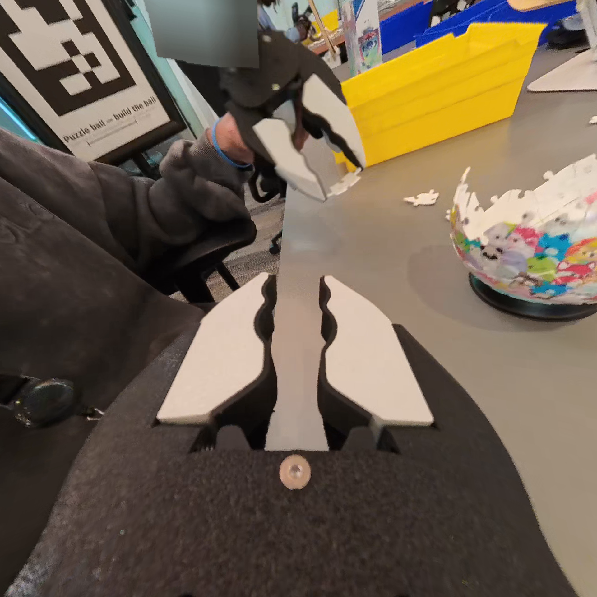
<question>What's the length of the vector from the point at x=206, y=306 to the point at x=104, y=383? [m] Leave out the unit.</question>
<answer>0.180</answer>
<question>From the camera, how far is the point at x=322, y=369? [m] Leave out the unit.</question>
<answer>0.076</answer>
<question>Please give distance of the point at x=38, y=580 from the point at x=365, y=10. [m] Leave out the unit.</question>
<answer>1.179</answer>
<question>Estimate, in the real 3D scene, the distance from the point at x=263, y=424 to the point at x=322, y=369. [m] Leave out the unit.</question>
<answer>0.169</answer>
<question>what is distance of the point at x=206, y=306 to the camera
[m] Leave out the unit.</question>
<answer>0.404</answer>
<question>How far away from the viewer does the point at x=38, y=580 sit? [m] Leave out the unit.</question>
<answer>0.040</answer>
